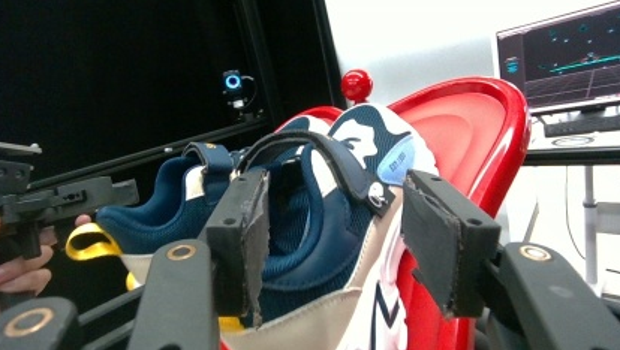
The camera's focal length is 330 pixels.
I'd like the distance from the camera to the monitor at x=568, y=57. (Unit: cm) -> about 121.6 centimeters
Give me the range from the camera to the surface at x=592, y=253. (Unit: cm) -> about 137.8 centimeters
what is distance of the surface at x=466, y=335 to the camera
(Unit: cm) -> about 14.8 centimeters
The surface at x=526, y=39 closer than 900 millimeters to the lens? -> no
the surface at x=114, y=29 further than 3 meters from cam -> no
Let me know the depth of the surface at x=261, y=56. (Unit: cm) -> about 142.7 centimeters
